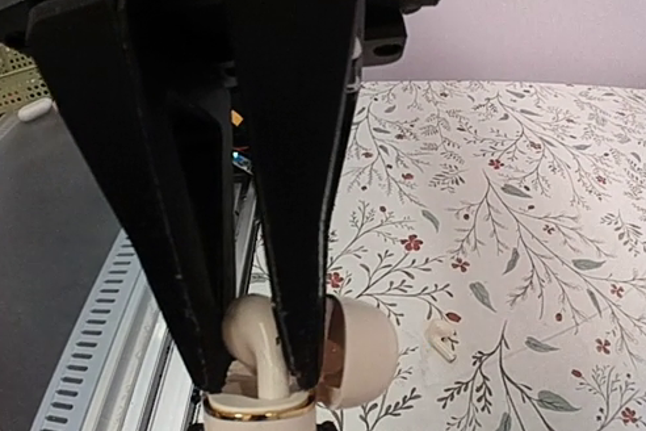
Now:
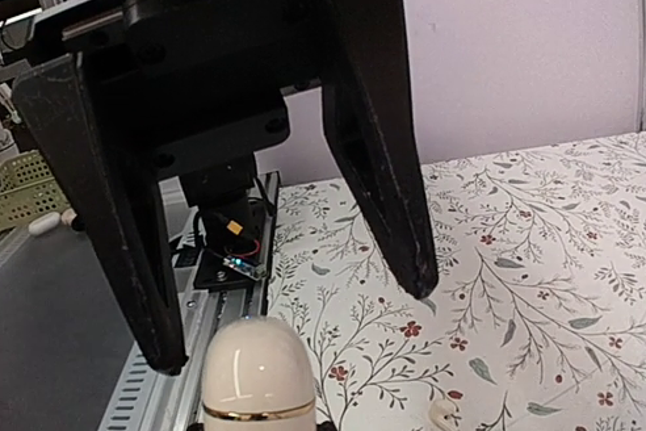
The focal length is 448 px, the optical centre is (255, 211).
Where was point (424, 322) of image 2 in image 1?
[426, 237]
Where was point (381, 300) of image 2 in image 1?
[382, 209]
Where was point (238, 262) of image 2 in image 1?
[235, 155]
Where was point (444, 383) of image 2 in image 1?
[443, 303]
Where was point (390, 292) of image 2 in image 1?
[392, 202]
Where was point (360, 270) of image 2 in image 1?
[362, 175]
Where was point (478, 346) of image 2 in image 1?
[480, 270]
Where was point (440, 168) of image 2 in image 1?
[451, 87]
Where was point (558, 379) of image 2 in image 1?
[558, 317]
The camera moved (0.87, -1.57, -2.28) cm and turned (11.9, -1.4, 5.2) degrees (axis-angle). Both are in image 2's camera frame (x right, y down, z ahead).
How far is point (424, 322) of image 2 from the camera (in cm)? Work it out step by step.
Match in image 1: (426, 237)
Lens distortion: too large to triangulate
Estimated depth ≈ 36.9 cm
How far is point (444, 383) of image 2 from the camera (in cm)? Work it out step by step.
Match in image 1: (443, 303)
Lens distortion: too large to triangulate
Estimated depth ≈ 30.4 cm
